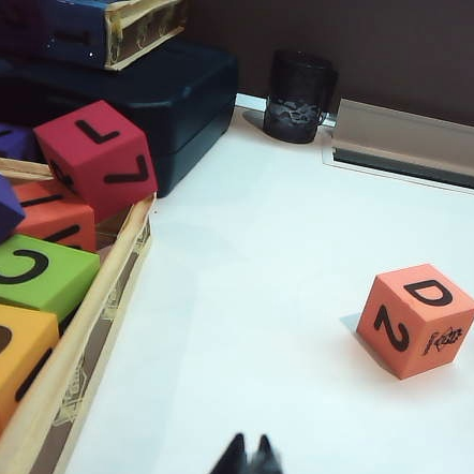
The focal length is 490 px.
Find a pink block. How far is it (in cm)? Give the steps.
Location: (97, 152)
Edge pixels: (78, 110), (124, 208)
Apparent size = sqrt((124 - 78)^2 + (208 - 110)^2) = 108 px
Actual size: about 7.0 cm
Distance = focal length * actual size / apparent size = 490 * 7.0 / 108 = 31.8 cm
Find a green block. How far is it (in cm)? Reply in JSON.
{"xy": [29, 272], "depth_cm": 25.2}
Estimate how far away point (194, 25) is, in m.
0.652
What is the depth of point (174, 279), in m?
0.357
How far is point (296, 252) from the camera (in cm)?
42.2
